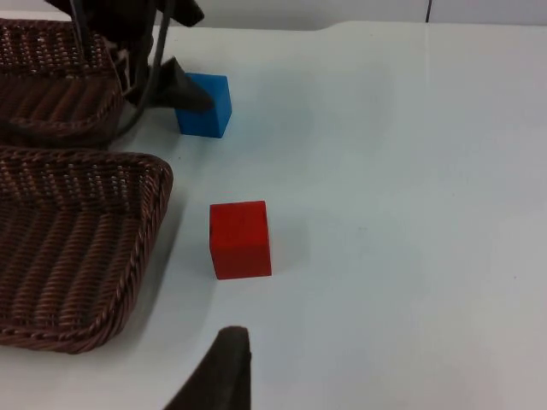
1. A scan reads the image's pixels row by row starting from the top. Which does it reach first, the blue cube at (x=209, y=123) or the red cube at (x=238, y=225)?
the blue cube
2. Scanning this photo from top to bottom, which of the blue cube at (x=209, y=123) or the red cube at (x=238, y=225) do you reach last?
the red cube
